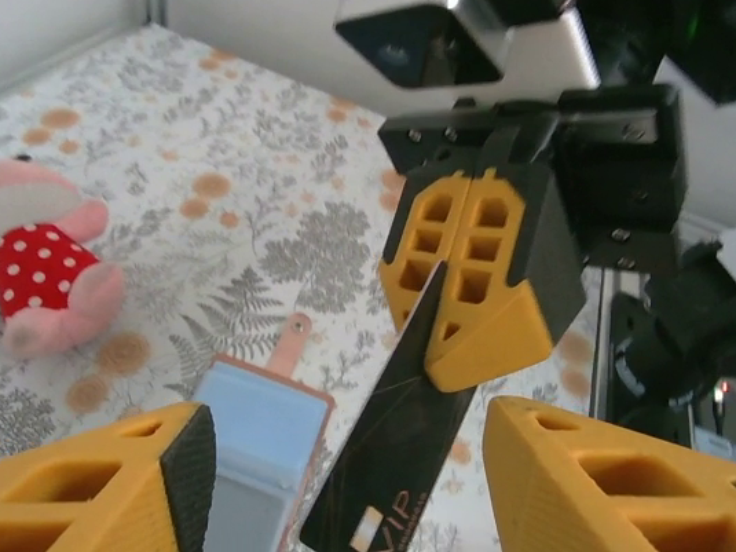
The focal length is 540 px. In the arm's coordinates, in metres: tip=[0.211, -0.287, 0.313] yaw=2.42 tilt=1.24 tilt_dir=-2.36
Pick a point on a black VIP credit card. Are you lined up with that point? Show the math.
Black VIP credit card: at (368, 507)
Spot straight below the gripper: (307, 528)
Gap right in the image ≈ 0.016 m
Gap up in the image ≈ 0.007 m
Image right, in the arm's axes = (cos(yaw), sin(yaw)) = (cos(2.42), sin(2.42)) = (-0.751, 0.661)
Image up, in the arm's axes = (-sin(yaw), cos(yaw)) = (-0.661, -0.751)
Move = gap right × image right + gap up × image up = 0.016 × (-0.751, 0.661) + 0.007 × (-0.661, -0.751) = (-0.017, 0.005) m
Target = tip + move = (0.211, -0.287) + (-0.017, 0.005) = (0.194, -0.282) m
Distance to move = √((-0.017)² + 0.005²) = 0.018 m
Lined up (within 0.02 m)? 0.018 < 0.02, so yes
